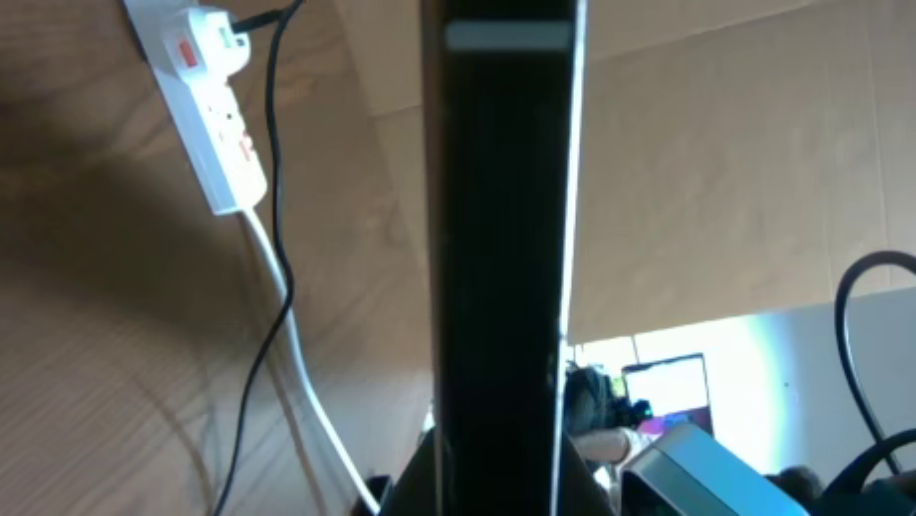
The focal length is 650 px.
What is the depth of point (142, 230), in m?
0.427
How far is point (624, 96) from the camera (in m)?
0.872
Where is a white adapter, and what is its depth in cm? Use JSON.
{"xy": [196, 48], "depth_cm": 44.9}
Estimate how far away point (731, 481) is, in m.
0.160
